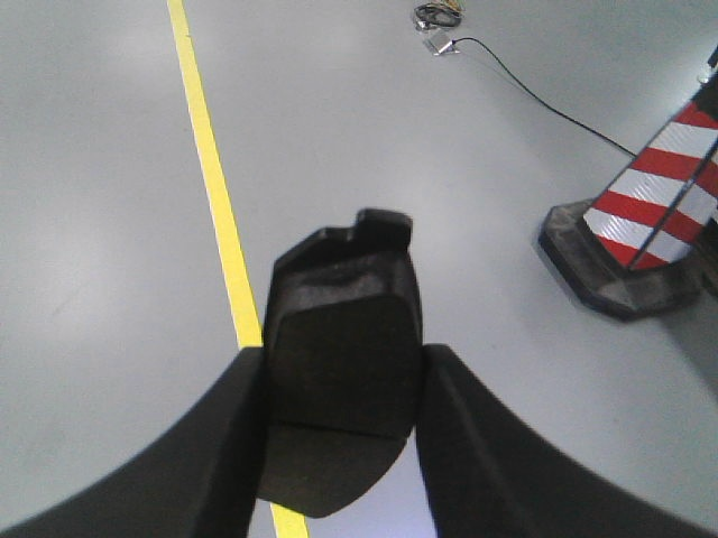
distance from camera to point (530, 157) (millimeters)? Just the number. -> 1781
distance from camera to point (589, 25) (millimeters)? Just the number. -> 2424
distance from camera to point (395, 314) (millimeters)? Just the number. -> 115
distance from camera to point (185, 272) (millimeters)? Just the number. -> 1320
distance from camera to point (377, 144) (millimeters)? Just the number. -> 1732
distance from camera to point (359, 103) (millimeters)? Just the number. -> 1857
